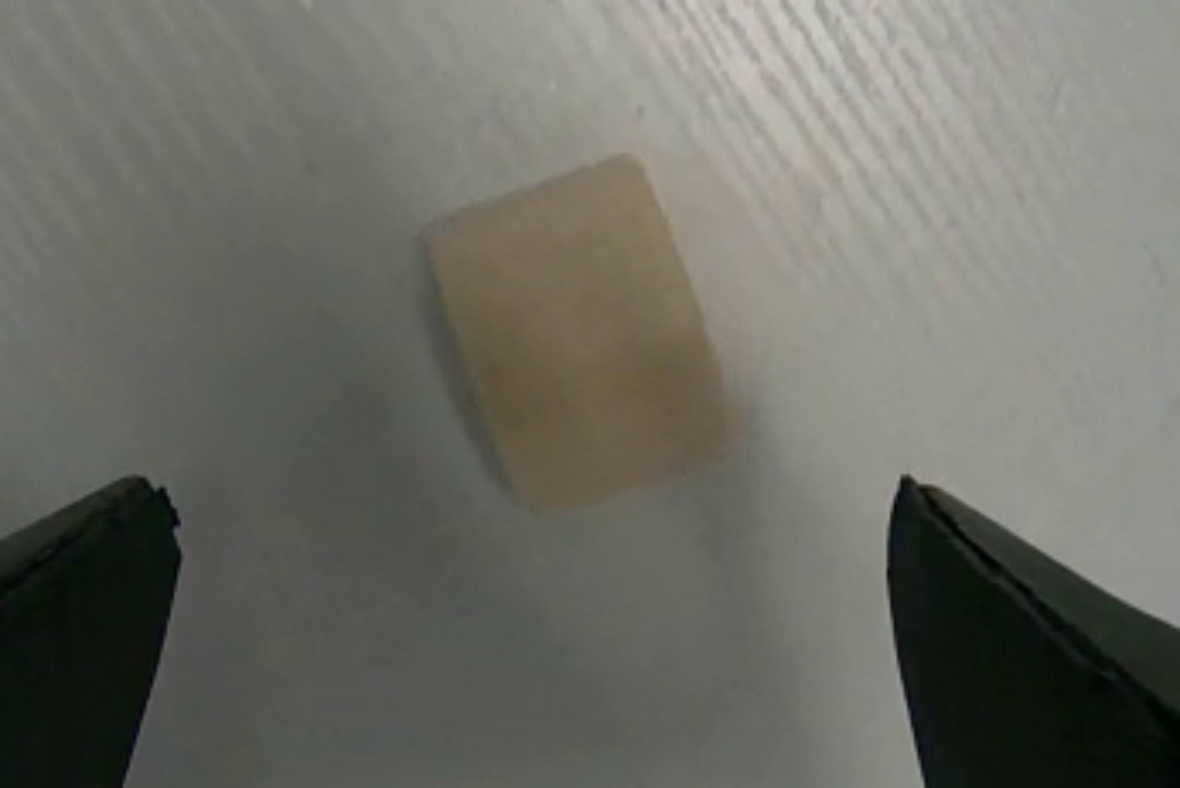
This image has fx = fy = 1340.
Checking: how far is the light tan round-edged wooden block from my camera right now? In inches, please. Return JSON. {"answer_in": 7.1}
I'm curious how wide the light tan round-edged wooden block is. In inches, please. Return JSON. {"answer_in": 1.3}
